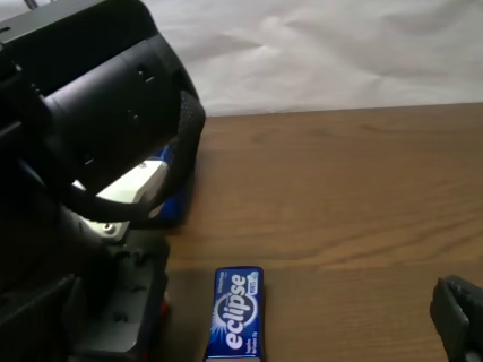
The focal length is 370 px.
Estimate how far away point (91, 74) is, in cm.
13.0
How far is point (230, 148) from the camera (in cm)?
52.8
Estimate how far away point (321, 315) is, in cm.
28.6
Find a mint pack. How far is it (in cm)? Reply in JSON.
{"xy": [238, 311], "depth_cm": 26.5}
